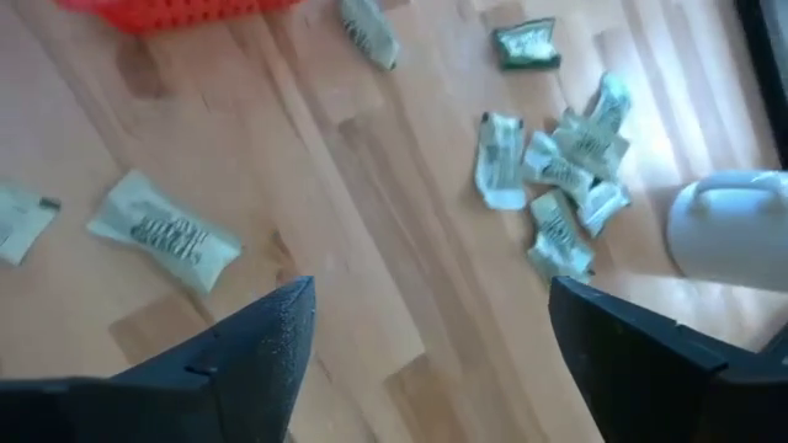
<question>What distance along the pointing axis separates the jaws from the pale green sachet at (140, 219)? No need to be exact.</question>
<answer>The along-axis distance from the fingertips to the pale green sachet at (140, 219) works out to 8 cm.</answer>
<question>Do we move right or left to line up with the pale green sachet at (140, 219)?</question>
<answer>Aligning the TCP with the pale green sachet at (140, 219) requires a shift to the left.</answer>
